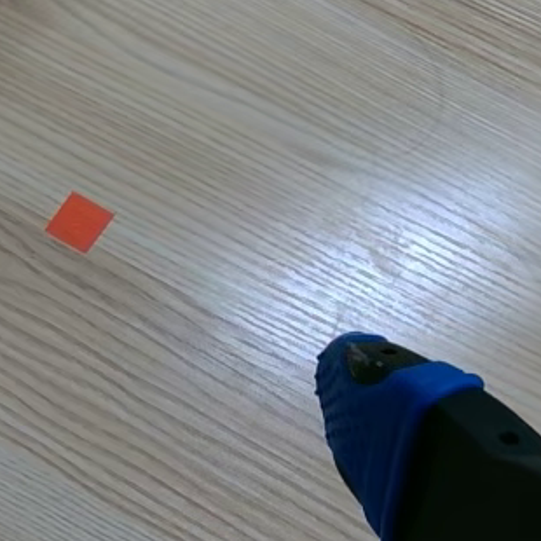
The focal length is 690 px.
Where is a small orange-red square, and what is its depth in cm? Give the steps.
Pixel: (81, 220)
Opposite edges: (66, 243), (92, 203)
Size in pixels = sqrt((92 - 66)^2 + (243 - 203)^2) = 48 px
Physical size: about 1.9 cm
Depth = focal length * physical size / size in pixels = 690 * 1.9 / 48 = 27.3 cm
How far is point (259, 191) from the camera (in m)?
0.285
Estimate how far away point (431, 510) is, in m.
0.100
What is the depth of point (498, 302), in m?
0.279
